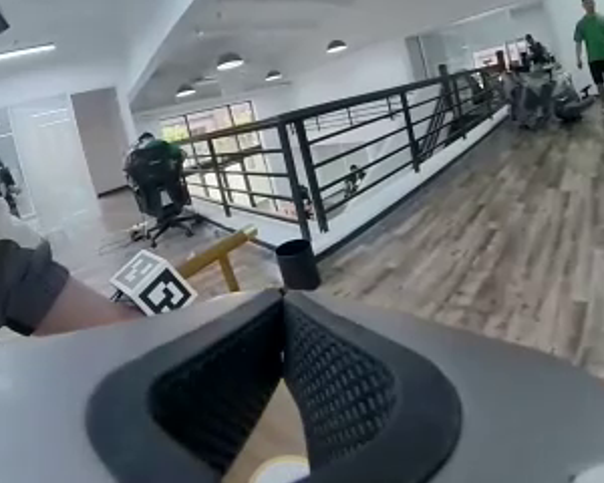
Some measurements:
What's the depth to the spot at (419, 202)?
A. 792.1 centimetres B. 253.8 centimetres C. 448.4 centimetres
B
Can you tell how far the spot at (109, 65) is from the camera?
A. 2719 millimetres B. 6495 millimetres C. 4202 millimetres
C
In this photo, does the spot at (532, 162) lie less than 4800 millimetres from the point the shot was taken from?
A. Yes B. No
A
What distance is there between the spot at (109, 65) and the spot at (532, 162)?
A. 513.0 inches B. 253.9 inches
B
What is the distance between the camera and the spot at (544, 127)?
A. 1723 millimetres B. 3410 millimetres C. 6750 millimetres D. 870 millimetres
B
